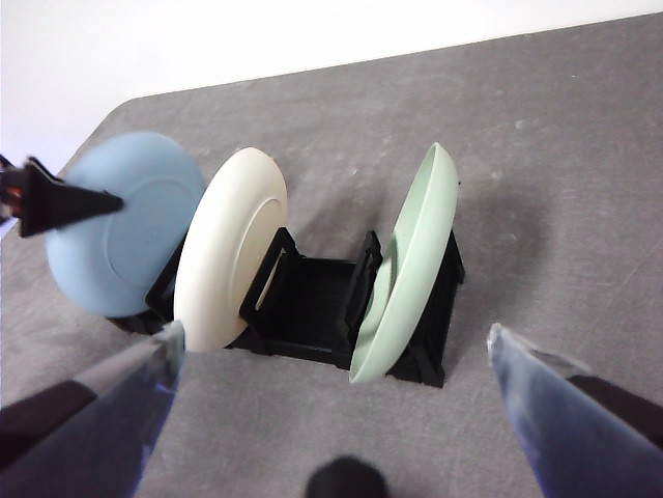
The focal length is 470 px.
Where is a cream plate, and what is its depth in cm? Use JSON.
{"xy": [227, 249], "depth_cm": 35.1}
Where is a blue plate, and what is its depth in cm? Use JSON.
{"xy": [125, 223], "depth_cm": 43.2}
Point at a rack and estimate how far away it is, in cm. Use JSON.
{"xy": [310, 301], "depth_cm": 50.1}
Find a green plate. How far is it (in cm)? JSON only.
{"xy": [409, 270], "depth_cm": 27.1}
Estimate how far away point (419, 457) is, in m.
0.372
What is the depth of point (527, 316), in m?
0.410
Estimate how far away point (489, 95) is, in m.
0.611
